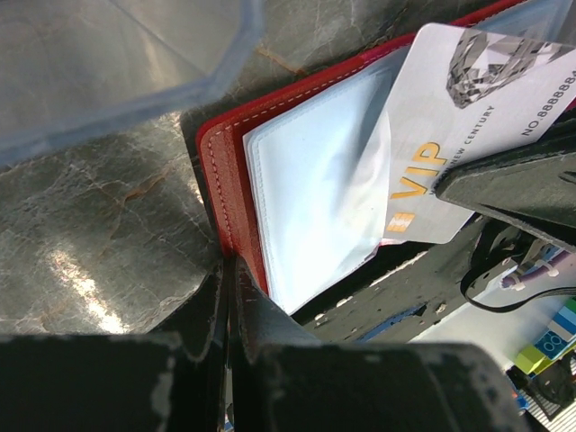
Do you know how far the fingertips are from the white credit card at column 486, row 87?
about 0.102 meters
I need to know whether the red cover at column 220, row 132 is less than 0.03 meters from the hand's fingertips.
no
